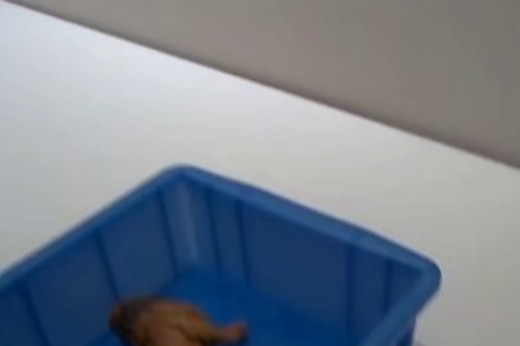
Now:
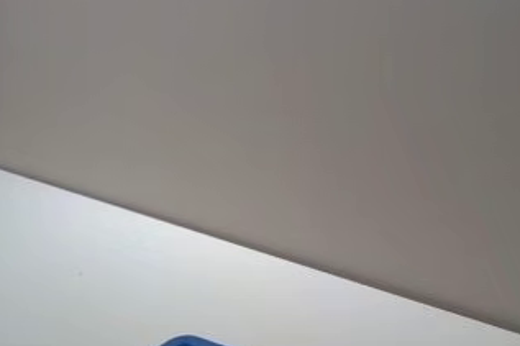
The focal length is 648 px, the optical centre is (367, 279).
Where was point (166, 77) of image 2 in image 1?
out of view
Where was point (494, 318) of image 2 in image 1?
[513, 160]
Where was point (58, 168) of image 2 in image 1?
out of view
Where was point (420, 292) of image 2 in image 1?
[432, 129]
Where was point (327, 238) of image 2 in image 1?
[327, 65]
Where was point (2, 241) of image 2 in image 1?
out of view
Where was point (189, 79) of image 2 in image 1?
out of view
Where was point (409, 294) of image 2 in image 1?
[419, 131]
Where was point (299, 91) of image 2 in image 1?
out of view
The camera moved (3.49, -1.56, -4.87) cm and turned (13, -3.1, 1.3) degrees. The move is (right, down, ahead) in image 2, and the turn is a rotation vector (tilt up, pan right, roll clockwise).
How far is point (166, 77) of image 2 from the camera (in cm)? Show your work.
Match in image 1: out of view, so can't triangulate
Depth ≈ 69.5 cm
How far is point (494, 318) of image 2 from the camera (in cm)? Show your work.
Match in image 1: (513, 160)
Lens distortion: small
Without the rotation = (513, 160) rotated by (-13, 3.1, -1.3) degrees = (547, 304)
Parallax in x = 547 − 494 = 53 px
Pixels from centre = 547 − 367 = 180 px
Depth = (focal length × move right − pixels from centre × move ahead) / parallax = (648 × 3.49 − 180 × (-4.87)) / 53 = (2261.52 − (-876.6)) / 53 = 3138.12 / 53 = 59.2 cm
